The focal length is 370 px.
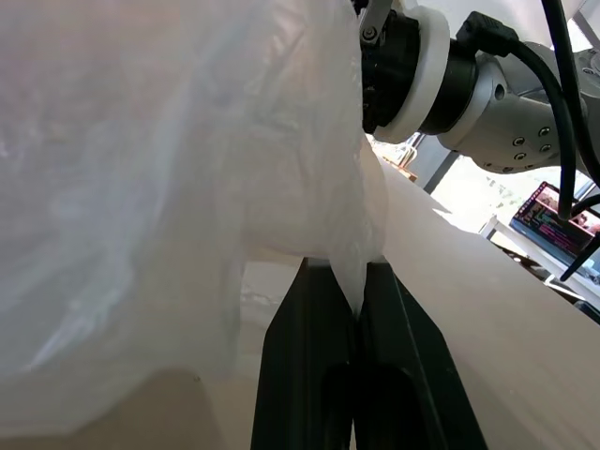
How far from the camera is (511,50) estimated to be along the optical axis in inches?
6.67

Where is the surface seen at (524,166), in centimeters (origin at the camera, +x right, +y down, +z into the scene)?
(12.9, -3.5, 21.1)

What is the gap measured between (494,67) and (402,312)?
164 mm

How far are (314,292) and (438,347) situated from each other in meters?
0.02

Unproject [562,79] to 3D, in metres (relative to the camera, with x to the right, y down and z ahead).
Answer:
(0.121, -0.068, 0.168)

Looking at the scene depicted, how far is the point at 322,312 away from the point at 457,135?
162mm

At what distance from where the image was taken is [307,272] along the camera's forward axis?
72mm

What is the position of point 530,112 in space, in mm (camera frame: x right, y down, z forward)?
(116, -58, 184)

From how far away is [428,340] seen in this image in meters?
0.06

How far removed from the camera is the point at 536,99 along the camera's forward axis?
185mm

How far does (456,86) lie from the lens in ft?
0.57

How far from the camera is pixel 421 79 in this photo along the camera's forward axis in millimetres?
163

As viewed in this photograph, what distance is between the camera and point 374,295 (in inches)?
2.65

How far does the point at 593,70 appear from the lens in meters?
0.20

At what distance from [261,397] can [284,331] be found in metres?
0.01

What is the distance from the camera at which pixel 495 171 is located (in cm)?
21.8

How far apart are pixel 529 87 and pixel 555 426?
0.661ft
